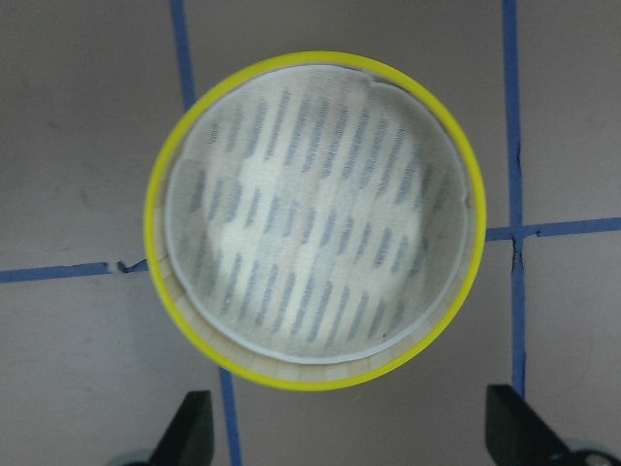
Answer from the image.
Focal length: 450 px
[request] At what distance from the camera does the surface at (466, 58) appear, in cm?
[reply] 32.2cm.
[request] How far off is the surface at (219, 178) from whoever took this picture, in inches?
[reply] The depth is 12.6in.
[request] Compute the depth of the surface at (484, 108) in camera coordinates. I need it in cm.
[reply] It's roughly 32.8cm from the lens.
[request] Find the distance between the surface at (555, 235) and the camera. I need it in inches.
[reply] 13.5in from the camera.
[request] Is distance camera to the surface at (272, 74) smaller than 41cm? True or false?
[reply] True
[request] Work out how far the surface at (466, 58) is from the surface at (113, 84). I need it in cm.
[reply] About 26.1cm.
